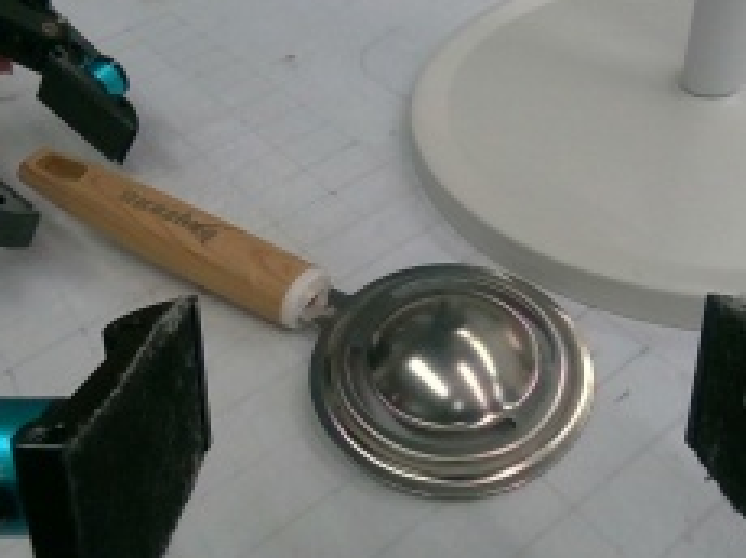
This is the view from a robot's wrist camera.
The real-world width of the wooden handle is close to 2.1 cm.
The camera sees the wooden handle at a depth of 21.1 cm.
